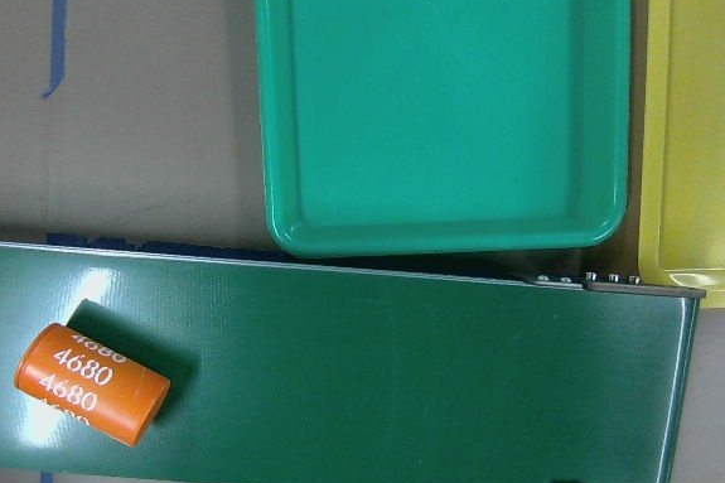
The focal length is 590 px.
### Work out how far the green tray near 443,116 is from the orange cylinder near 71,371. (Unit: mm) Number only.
303

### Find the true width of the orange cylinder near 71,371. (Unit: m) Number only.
0.045

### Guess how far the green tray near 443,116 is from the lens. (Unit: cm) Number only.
42.2

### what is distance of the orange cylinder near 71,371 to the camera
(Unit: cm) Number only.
35.8

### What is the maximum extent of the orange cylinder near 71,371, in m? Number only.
0.085

